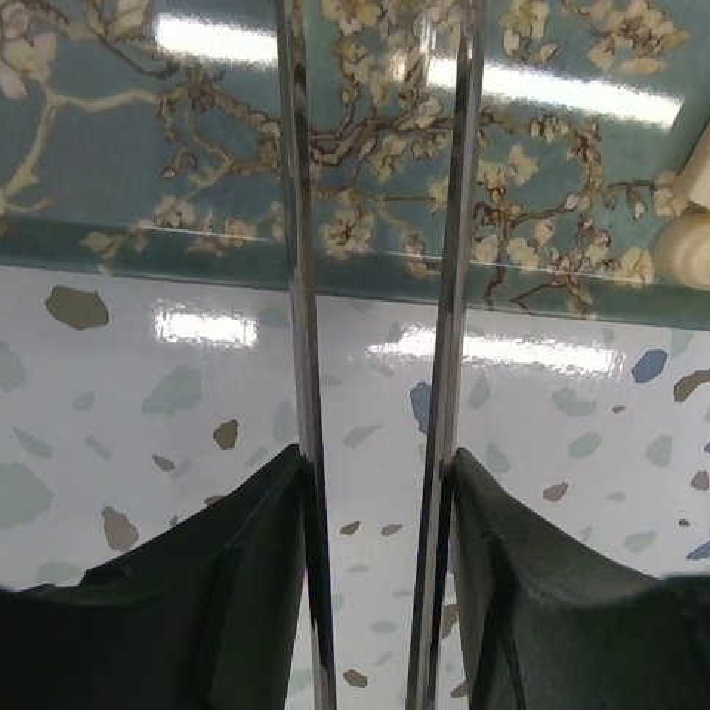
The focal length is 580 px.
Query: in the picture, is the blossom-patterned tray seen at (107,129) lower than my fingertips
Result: no
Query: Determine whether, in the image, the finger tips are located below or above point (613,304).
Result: below
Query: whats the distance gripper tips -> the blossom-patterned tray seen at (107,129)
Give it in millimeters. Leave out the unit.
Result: 121
